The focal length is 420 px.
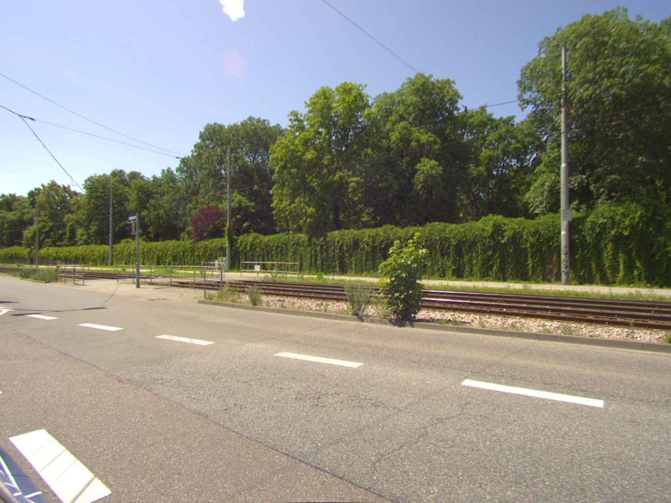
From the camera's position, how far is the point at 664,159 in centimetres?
1791

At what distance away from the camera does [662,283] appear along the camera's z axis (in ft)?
55.9

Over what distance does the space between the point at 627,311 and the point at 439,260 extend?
480 inches

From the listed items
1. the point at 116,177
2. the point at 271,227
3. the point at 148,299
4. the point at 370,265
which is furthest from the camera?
the point at 116,177

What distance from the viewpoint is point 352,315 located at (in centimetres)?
994

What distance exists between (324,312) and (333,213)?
24769 mm

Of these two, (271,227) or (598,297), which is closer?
(598,297)

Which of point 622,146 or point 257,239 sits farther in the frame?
point 257,239

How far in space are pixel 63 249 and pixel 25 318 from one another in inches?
2548

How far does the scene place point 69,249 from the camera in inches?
2461

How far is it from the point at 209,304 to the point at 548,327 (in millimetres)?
9780

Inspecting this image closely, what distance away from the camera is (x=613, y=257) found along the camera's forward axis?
18121 millimetres

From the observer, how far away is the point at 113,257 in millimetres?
51748

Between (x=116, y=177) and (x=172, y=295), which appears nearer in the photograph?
(x=172, y=295)

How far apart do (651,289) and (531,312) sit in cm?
833

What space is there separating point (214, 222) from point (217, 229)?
0.77m

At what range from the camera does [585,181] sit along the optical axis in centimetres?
2096

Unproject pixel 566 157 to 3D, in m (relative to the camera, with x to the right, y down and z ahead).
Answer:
(12.49, -4.92, 22.76)

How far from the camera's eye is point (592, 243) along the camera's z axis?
18.6m

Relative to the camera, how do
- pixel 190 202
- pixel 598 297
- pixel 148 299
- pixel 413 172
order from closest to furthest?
pixel 598 297
pixel 148 299
pixel 413 172
pixel 190 202

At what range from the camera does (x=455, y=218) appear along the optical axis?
110 feet

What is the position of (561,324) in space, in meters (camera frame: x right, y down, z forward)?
(4.62, 1.45, 8.61)

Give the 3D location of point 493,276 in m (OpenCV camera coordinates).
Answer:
(8.09, 1.26, 21.52)
